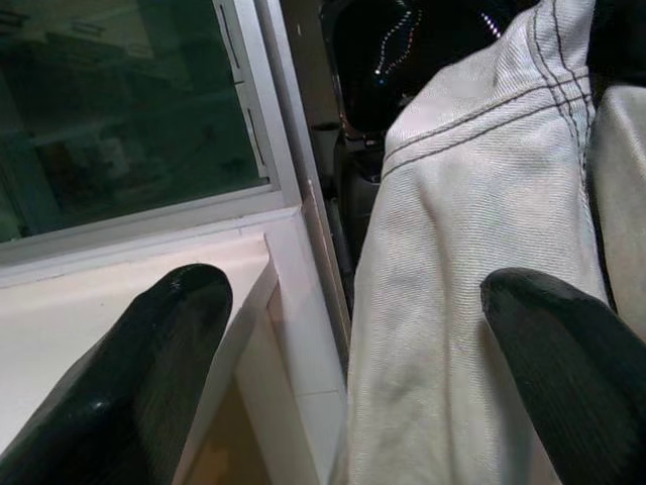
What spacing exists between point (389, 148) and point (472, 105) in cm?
3.0

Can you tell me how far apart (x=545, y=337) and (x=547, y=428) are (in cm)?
1.8

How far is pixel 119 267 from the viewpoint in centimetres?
55.5

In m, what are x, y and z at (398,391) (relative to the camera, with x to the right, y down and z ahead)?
(0.024, 0.050, 0.138)

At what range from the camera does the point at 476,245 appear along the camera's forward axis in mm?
112

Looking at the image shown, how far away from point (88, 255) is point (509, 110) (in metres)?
0.591

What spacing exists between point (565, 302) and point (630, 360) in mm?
15

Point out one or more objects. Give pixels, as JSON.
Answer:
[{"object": "dark window", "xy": [112, 112]}]

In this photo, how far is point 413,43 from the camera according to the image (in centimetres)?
84.5

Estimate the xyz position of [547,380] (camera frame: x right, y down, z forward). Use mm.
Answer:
(42, 26, 77)

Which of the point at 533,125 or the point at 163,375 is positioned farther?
the point at 533,125

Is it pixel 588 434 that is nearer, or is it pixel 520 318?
pixel 588 434

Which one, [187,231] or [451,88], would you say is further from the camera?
[187,231]

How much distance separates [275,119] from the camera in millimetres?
516

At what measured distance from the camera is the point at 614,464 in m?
0.061

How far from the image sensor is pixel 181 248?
538mm

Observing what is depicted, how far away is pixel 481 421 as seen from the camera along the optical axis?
0.110 meters

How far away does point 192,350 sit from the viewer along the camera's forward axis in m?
0.080
